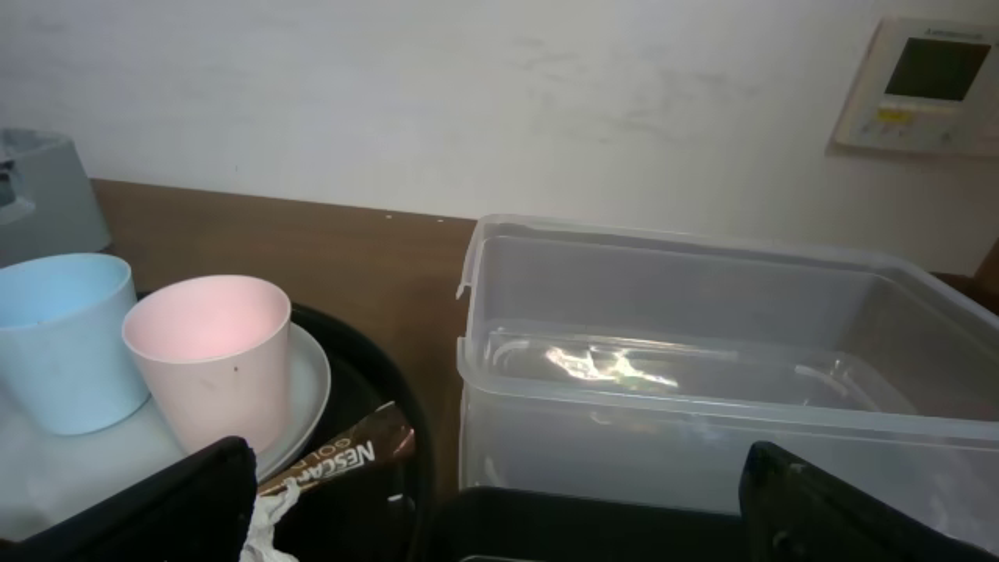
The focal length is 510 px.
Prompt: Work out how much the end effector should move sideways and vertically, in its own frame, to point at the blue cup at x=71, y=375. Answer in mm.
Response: To line the gripper up with the blue cup at x=71, y=375 in its own frame, it should move 223mm to the left and 83mm down.

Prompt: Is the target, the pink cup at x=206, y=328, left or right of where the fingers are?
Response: Should be left.

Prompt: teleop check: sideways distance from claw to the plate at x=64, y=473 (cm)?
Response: 23.2cm to the left to line up with the plate at x=64, y=473.

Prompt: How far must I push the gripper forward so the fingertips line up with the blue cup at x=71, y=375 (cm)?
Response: Estimated 14.4cm.

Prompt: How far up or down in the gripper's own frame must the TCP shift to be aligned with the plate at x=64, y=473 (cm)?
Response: The up/down move of the end effector in its own frame that lines it up with the plate at x=64, y=473 is 13.6cm down.

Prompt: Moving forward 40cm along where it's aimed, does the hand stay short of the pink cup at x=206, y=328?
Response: No

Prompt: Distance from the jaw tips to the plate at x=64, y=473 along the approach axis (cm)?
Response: That'd be 12.9cm.

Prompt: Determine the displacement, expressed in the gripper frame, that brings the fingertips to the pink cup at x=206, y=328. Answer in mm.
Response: Measured from the fingertips in the end effector's frame, the pink cup at x=206, y=328 lies 159mm to the left, 68mm down and 167mm forward.

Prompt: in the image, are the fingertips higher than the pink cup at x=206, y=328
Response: No.

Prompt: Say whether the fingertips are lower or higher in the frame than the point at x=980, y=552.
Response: In the frame, the fingertips appear higher than the point at x=980, y=552.

